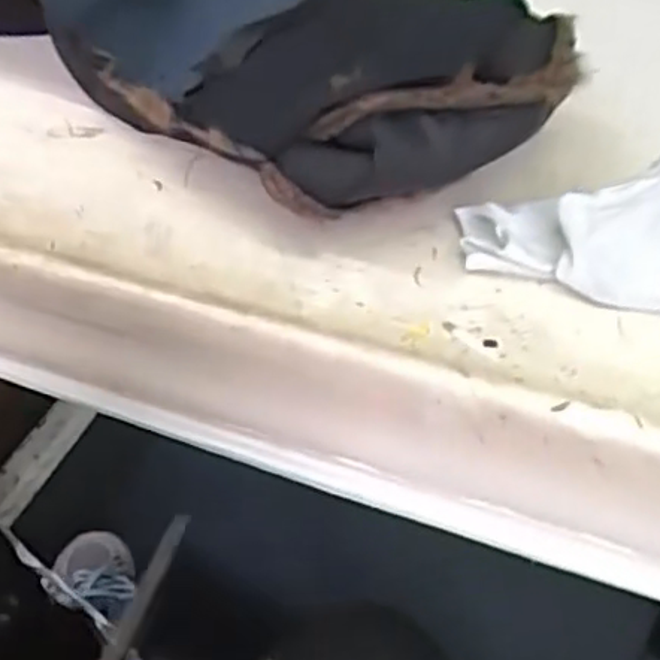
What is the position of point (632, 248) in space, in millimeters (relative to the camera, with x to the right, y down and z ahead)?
(154, -41, 446)

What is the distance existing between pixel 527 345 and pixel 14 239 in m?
0.28

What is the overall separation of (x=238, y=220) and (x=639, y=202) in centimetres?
21.8

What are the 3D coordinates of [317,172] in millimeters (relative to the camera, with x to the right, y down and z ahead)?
(-7, -82, 460)

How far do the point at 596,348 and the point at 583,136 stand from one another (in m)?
0.19

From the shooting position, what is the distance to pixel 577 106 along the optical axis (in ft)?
1.90

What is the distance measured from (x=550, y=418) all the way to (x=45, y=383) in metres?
0.31

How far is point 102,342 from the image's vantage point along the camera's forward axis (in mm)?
493

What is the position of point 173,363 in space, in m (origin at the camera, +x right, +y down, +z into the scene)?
(-0.085, 0.019, 0.480)

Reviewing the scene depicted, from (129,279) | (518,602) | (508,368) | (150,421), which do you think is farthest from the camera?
(518,602)

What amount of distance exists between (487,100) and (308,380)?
6.67 inches

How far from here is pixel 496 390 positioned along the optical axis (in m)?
0.40

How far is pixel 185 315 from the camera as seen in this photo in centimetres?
44.7

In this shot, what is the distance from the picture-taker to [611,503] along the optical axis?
0.42 m

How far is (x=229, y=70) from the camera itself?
499mm

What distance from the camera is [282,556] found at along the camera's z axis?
1191mm

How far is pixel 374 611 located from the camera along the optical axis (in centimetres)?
50.7

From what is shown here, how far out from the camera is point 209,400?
0.49 meters

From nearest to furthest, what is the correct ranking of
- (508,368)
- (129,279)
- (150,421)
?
(508,368), (129,279), (150,421)

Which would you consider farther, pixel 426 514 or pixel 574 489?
pixel 426 514

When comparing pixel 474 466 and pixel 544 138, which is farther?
pixel 544 138

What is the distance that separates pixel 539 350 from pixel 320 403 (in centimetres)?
11.5

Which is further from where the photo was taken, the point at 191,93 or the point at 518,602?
the point at 518,602
